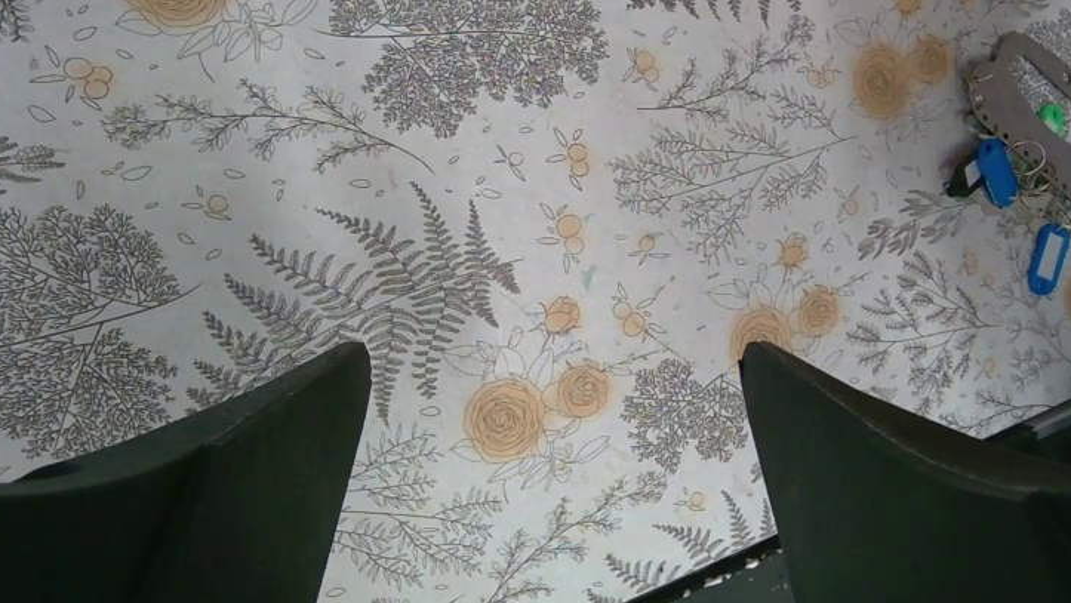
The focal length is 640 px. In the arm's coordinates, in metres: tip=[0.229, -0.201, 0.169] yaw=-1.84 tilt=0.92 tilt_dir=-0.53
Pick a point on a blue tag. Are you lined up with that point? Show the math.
Blue tag: at (1052, 237)
Going straight down, the gripper lands at: (454, 307)
Offset right in the picture: about 0.390 m
Offset up in the picture: about 0.041 m
Picture right, in the arm's axes = (cos(yaw), sin(yaw)) = (cos(-1.84), sin(-1.84)) = (-0.266, -0.964)
Picture up, in the arm's axes = (-sin(yaw), cos(yaw)) = (0.964, -0.266)
Move = offset right * picture right + offset up * picture up = 0.390 * (-0.266, -0.964) + 0.041 * (0.964, -0.266) = (-0.064, -0.387) m
New position = tip + move = (0.229, -0.201) + (-0.064, -0.387) = (0.165, -0.588) m
Length of the move = sqrt((-0.064)^2 + (-0.387)^2) = 0.392 m
Lined up (within 0.02 m)? 0.392 >= 0.02, so no
